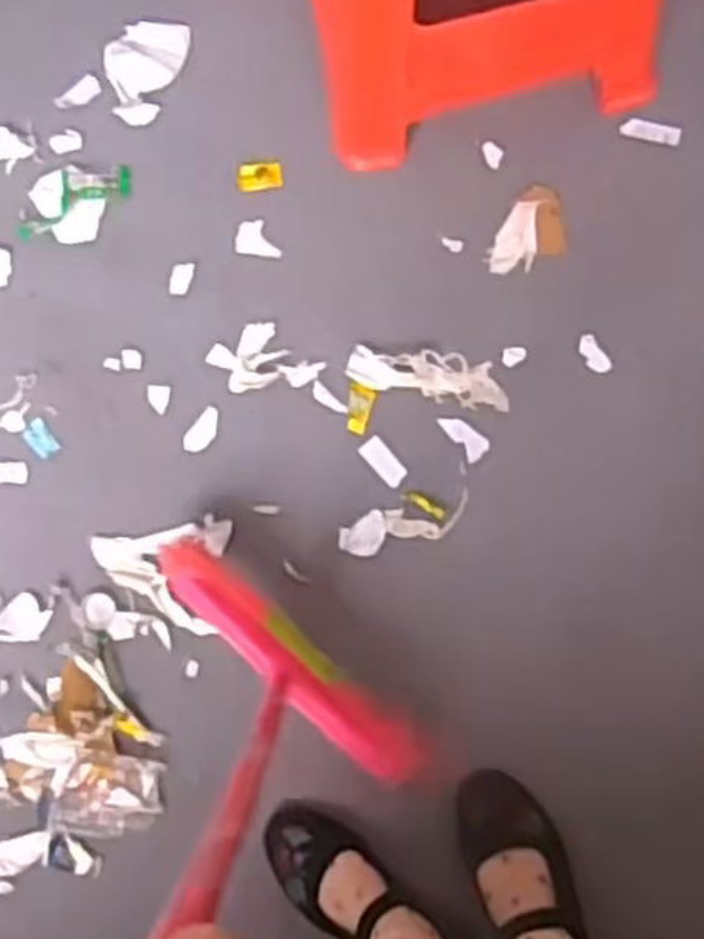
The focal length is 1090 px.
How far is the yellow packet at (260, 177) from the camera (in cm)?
128.8
